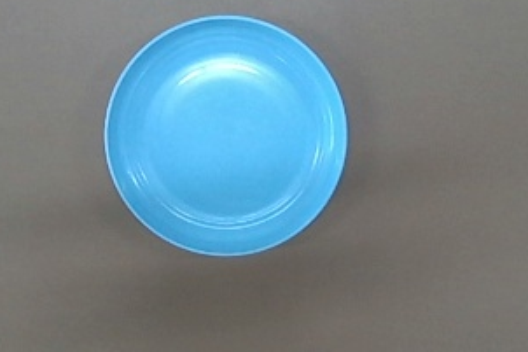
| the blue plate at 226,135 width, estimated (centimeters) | 20 |
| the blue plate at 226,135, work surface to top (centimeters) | 2 |
